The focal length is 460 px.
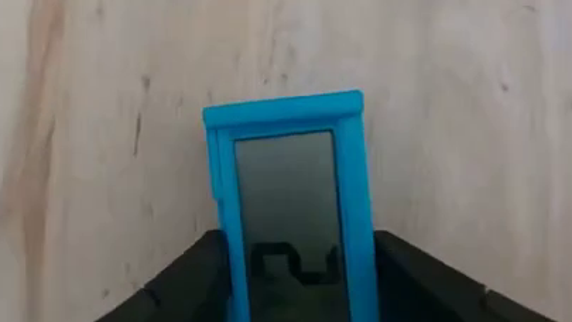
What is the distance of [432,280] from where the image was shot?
7.9 centimetres

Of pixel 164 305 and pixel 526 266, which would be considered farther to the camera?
pixel 526 266

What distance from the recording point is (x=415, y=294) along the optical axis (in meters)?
0.079

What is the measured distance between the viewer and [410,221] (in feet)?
0.362

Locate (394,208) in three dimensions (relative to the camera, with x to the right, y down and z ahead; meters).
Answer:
(0.026, 0.011, 0.111)

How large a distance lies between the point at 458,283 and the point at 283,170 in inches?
1.58

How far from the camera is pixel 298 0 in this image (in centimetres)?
11.3

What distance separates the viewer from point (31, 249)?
0.361ft

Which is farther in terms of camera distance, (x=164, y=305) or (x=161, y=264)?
(x=161, y=264)

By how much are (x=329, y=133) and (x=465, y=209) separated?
3.9 cm

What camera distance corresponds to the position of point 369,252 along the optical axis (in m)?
0.096

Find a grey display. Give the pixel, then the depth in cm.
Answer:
[293, 254], 9.8 cm

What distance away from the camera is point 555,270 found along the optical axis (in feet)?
0.360

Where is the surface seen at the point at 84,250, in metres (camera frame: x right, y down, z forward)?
(-0.051, 0.022, 0.110)

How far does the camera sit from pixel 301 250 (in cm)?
9.8

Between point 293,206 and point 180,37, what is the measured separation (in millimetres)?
51
